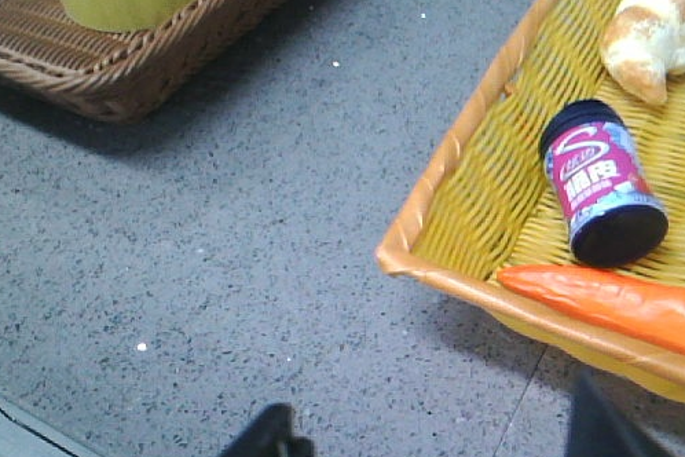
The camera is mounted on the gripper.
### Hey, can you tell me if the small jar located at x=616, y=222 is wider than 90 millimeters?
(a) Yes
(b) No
(b) No

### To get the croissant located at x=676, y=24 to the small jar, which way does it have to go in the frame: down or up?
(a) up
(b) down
(b) down

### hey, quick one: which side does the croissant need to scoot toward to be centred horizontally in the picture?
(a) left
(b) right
(a) left

